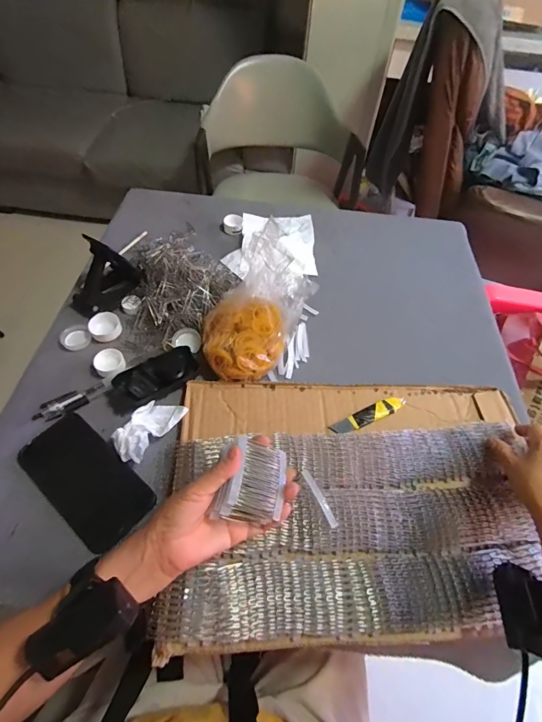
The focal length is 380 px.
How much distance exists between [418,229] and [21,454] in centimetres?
75.9

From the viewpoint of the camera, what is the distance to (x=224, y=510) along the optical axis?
0.324 m

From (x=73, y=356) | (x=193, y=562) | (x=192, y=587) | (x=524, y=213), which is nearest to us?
(x=193, y=562)

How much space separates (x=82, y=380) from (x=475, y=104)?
109.4 centimetres

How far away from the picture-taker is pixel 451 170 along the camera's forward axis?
105.6 cm

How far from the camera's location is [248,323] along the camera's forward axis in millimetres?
525

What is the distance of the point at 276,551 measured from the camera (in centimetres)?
39.4

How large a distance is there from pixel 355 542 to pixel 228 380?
0.809ft

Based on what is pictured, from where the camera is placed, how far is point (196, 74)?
1881 mm

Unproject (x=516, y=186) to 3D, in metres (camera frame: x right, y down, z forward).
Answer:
(0.657, -0.468, 1.005)

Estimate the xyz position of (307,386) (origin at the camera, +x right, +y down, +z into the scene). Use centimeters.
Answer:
(5.1, 3.5, 51.8)

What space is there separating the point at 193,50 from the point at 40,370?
1972mm

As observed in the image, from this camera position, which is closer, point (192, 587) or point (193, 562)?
point (193, 562)

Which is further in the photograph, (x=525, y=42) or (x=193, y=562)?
(x=525, y=42)

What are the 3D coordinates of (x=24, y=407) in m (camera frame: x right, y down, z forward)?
(-0.310, 0.058, 0.472)

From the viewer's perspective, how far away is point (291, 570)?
0.386 meters

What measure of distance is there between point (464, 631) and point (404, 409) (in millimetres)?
243

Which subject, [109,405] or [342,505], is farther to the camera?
[109,405]

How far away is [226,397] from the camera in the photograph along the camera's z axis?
499 millimetres

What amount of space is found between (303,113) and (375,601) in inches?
55.77

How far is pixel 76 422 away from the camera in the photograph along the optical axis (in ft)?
1.557

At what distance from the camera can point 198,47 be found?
1.797 m

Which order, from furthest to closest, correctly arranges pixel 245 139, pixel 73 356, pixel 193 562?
pixel 245 139 → pixel 73 356 → pixel 193 562
